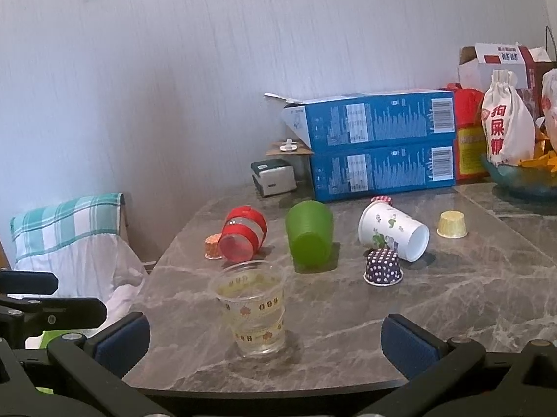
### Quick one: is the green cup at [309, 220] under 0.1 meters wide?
yes

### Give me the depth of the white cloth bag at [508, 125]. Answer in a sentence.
Its depth is about 0.53 meters.

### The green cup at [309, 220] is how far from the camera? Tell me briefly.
Estimated at 0.49 meters.

